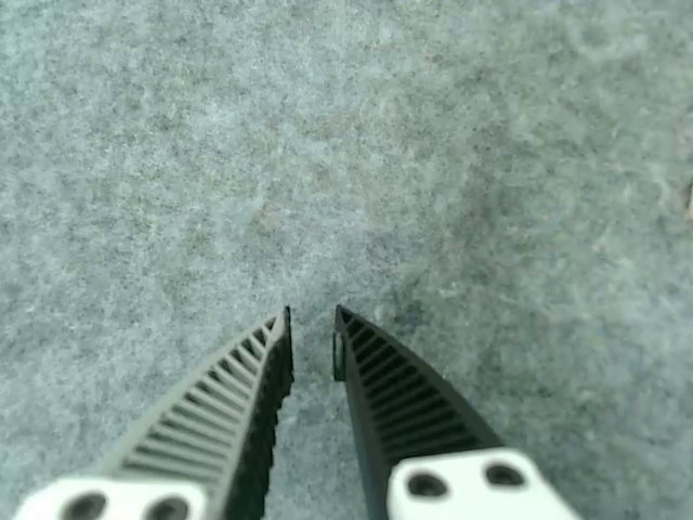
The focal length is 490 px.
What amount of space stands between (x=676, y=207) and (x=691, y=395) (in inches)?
2.20

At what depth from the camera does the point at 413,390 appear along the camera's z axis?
0.326ft

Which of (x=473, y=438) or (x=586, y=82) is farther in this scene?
(x=586, y=82)

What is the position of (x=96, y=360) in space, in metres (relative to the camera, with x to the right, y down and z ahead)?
(-0.069, 0.030, 0.142)

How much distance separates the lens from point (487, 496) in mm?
71

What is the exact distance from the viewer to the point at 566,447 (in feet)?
0.454

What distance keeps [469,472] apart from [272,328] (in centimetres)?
5.9

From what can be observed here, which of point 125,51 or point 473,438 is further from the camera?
point 125,51

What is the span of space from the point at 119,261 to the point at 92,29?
0.254ft

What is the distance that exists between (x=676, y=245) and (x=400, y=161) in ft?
0.284

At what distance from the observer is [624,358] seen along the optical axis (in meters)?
0.142

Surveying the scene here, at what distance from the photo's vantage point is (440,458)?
0.257 feet

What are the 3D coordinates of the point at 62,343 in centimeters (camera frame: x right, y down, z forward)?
(-7.9, 2.6, 14.2)

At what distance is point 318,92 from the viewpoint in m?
0.158

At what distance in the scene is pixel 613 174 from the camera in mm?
153

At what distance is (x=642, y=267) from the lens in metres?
0.147

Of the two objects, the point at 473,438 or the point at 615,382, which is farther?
the point at 615,382

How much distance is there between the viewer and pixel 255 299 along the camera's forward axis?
0.478 feet

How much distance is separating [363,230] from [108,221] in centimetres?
7.7

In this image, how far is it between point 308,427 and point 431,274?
5.7cm

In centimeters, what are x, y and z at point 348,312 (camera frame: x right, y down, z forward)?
(0.3, 1.5, 12.6)
